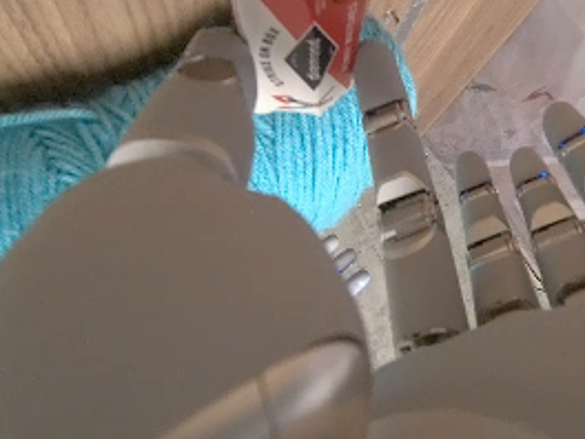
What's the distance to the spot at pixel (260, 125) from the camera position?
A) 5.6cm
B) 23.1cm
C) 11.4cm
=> B) 23.1cm
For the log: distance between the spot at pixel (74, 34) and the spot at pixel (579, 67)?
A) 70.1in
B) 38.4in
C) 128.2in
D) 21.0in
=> D) 21.0in
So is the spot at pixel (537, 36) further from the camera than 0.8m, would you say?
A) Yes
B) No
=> B) No
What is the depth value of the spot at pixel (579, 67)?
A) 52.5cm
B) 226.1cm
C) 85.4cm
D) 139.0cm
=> A) 52.5cm
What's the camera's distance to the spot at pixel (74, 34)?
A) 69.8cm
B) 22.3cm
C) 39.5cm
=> B) 22.3cm
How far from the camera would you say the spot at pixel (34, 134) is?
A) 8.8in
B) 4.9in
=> A) 8.8in
